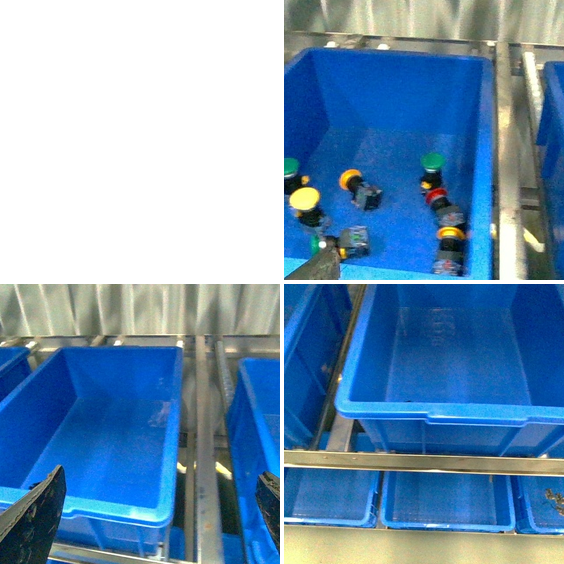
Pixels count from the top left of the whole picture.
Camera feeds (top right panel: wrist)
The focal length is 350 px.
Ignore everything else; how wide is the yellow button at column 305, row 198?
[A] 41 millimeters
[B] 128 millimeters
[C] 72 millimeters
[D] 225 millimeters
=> A
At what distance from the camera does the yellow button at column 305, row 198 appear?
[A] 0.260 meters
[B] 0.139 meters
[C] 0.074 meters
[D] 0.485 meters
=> D
